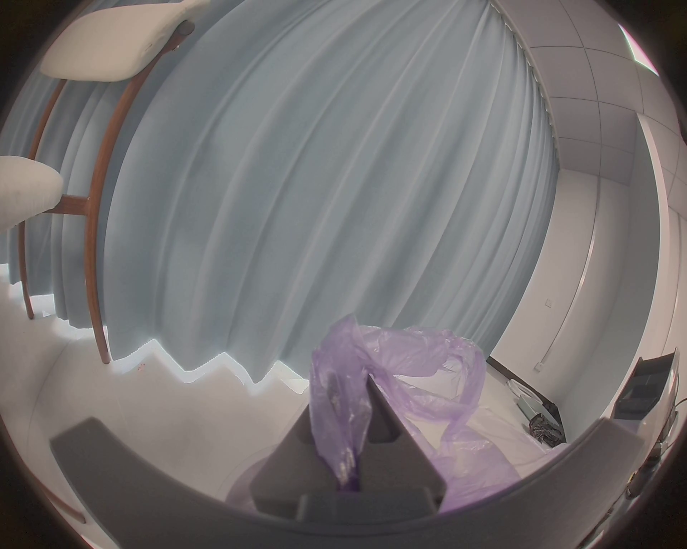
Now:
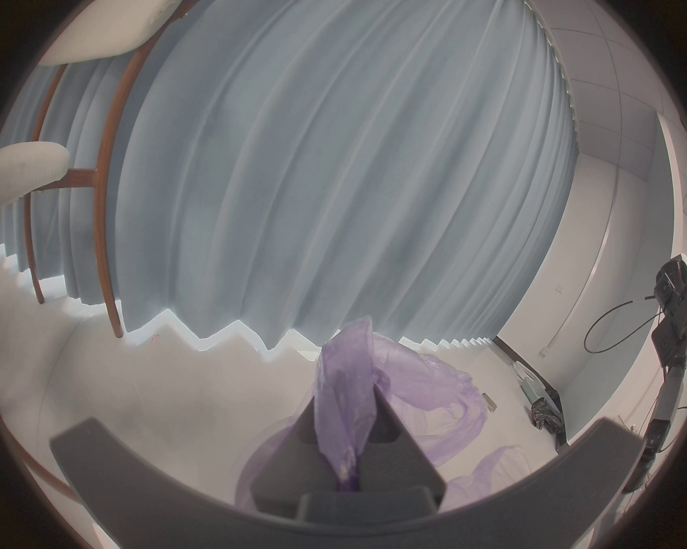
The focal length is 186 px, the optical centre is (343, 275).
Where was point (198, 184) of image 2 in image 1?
[186, 218]
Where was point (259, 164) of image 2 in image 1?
[245, 201]
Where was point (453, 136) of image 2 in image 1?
[435, 167]
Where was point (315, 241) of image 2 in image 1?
[299, 277]
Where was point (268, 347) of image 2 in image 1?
[255, 381]
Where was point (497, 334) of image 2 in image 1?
[490, 353]
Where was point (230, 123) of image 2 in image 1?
[217, 160]
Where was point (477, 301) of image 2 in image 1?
[466, 324]
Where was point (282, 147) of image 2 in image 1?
[268, 183]
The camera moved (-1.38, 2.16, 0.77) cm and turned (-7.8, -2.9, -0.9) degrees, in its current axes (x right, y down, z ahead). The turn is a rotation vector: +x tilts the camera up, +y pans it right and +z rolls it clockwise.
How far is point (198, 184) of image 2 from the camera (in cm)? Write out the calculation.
Same point in image 1: (186, 218)
Lens distortion: too large to triangulate
Estimated depth: about 29.9 cm
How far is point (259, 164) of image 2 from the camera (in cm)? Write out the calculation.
Same point in image 1: (245, 201)
Lens distortion: too large to triangulate
Estimated depth: about 32.0 cm
